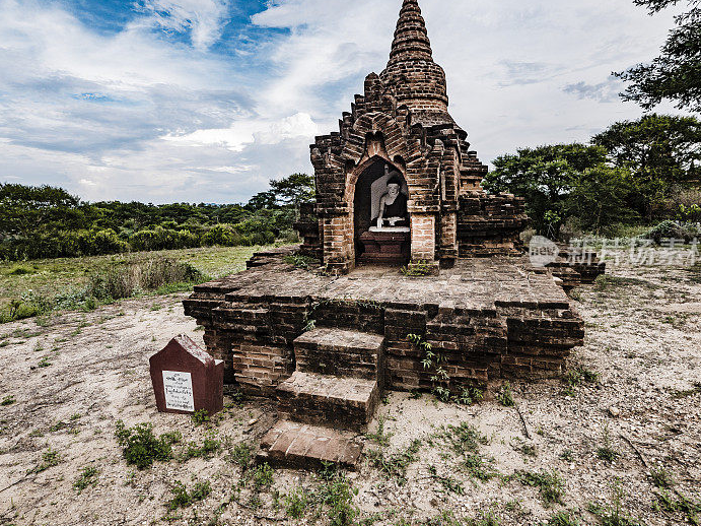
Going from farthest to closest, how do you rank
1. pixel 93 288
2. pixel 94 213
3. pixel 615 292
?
pixel 94 213 → pixel 93 288 → pixel 615 292

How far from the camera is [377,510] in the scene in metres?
2.58

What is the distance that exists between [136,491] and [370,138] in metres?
5.34

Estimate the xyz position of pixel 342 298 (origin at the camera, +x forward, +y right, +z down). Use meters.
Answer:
(4.13, -0.10, 0.42)

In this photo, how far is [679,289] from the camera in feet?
29.3

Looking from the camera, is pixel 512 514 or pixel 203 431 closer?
pixel 512 514

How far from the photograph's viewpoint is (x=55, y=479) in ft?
10.2

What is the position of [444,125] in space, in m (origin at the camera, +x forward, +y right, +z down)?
(5.69, 1.64, -2.41)

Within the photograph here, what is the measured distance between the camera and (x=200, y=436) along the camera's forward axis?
3584 mm

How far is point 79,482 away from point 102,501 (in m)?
0.42

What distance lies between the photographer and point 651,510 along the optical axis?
2.45 metres

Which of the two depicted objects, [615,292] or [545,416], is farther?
[615,292]

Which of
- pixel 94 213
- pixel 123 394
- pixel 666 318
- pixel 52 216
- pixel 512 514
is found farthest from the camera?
pixel 94 213

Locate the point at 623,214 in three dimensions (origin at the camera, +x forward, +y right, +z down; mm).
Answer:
(19787, 16282, -2940)

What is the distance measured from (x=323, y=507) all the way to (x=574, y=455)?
2.22m

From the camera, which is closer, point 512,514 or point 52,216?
point 512,514

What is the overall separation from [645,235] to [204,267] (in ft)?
79.9

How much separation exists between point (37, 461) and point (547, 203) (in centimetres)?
2402

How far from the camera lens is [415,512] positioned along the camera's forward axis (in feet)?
8.36

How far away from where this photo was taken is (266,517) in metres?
2.59

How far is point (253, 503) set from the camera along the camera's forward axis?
8.91 feet

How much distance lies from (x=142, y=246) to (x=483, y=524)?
27564 mm

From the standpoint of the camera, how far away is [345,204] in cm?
569
